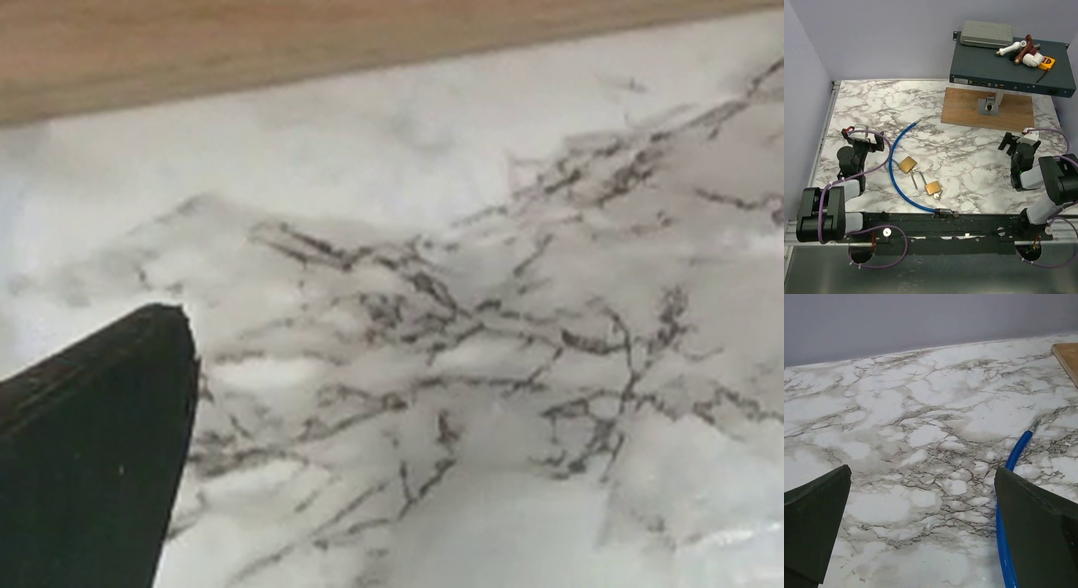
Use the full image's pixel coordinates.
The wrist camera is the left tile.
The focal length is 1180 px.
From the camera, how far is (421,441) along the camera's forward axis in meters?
0.198

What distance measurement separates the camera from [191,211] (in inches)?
8.90

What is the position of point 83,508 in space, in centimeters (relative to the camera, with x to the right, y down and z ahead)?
(-3.0, 2.1, 12.5)

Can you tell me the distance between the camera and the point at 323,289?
0.213 metres

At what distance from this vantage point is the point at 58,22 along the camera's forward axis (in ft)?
0.781

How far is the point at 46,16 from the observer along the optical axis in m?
0.239

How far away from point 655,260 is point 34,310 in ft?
0.366

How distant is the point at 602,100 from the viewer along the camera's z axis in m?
0.215

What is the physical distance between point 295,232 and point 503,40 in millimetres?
53

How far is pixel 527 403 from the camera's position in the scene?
196 millimetres

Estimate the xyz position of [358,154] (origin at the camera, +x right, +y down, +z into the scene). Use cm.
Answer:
(-0.6, -2.6, 22.3)

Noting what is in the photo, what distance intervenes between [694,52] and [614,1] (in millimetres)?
18

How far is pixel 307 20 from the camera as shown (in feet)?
0.745

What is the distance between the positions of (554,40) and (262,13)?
2.21 inches

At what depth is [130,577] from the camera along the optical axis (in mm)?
138

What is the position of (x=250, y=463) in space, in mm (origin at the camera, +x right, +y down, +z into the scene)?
(-22, 27, 203)

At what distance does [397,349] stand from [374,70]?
0.191ft

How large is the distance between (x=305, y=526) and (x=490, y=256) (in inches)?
2.14
